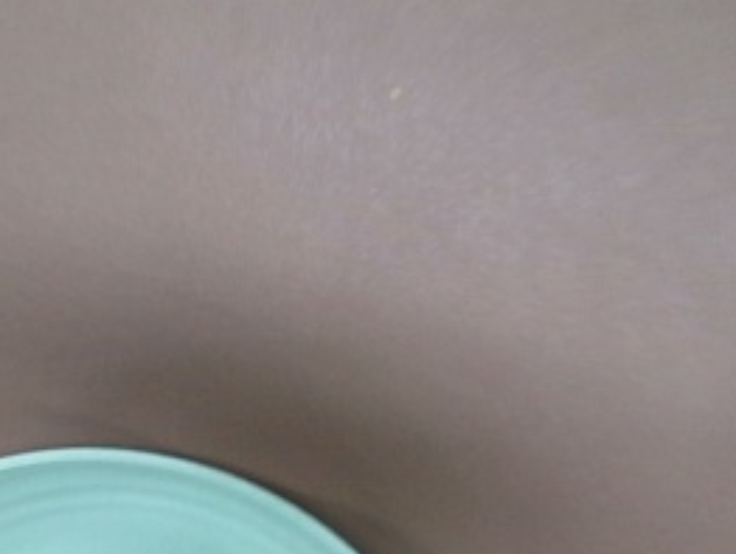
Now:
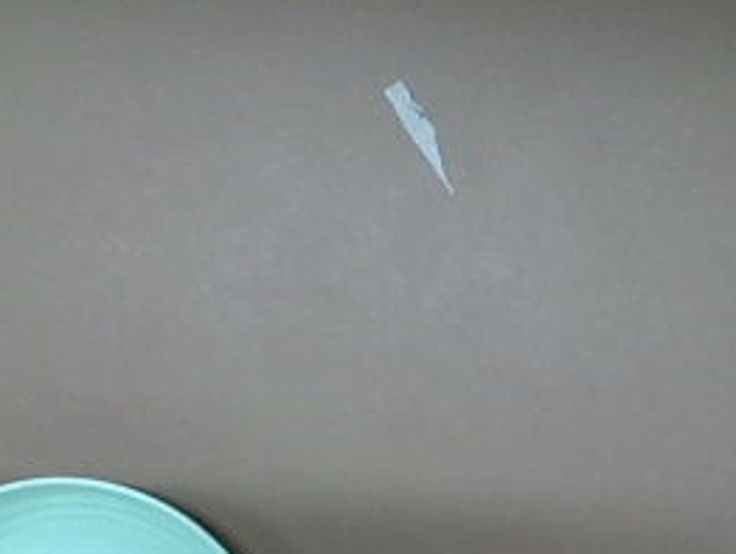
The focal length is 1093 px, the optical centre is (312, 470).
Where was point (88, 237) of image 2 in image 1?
[337, 57]
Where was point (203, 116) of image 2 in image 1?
out of view
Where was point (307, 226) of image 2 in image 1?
[716, 149]
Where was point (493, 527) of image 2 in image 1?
out of view
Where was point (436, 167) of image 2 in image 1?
out of view
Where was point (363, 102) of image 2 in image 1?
out of view
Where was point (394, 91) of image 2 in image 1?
out of view
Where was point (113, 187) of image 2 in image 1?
out of view
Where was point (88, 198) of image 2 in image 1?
out of view
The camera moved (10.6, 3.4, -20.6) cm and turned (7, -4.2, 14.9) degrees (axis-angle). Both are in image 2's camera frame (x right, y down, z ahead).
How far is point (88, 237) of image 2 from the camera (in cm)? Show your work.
In image 1: (337, 57)
Lens distortion: small
Corrected for the turn = (337, 57) rotated by (-7, 4.2, -14.9) degrees = (328, 199)
Shift in x = 328 - 88 = 240 px
Pixels from centre = 328 - 312 = 16 px
Depth = (focal length * move right - pixels from centre * move ahead) / shift = (1093 * 10.6 - 16 * (-20.6)) / 240 = (11585.8 - (-329.6)) / 240 = 11915.4 / 240 = 49.6 cm
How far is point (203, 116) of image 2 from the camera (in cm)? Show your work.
In image 1: out of view, so can't triangulate
Depth by eye: about 48.5 cm
